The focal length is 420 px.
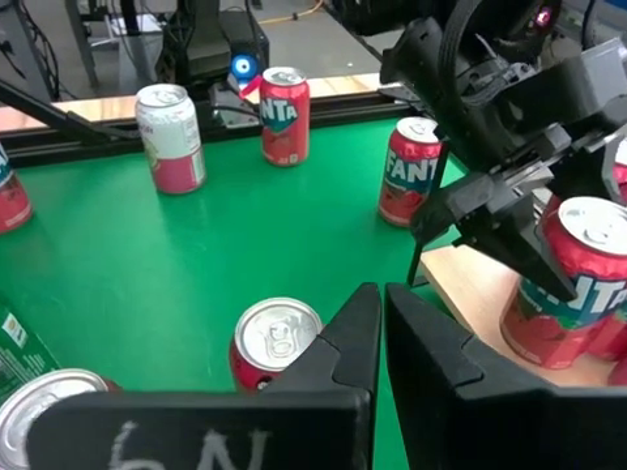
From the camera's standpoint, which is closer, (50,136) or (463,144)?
(463,144)

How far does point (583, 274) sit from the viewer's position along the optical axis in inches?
9.50

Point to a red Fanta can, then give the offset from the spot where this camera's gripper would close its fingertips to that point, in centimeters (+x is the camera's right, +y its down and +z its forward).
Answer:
(555,337), offset (14.9, 5.3, 17.4)

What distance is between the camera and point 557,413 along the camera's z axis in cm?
3.4

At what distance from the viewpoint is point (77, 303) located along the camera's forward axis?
428 millimetres

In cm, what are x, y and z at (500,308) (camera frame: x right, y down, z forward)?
(17.4, 6.8, 38.1)

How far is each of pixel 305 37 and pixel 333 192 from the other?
2.979 metres

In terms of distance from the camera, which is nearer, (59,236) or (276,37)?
(59,236)

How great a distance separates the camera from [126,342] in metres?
0.398

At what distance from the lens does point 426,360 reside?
0.068 m

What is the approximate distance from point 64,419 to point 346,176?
57.1cm

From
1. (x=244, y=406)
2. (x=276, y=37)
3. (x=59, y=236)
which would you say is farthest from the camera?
(x=276, y=37)

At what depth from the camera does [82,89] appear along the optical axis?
7.606 feet

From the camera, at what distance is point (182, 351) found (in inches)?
15.45

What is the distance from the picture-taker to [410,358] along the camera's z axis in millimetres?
77

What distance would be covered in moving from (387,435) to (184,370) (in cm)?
18.1

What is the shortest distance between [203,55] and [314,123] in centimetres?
20.2

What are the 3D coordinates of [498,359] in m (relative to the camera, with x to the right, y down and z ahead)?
(0.029, 0.020, 0.065)
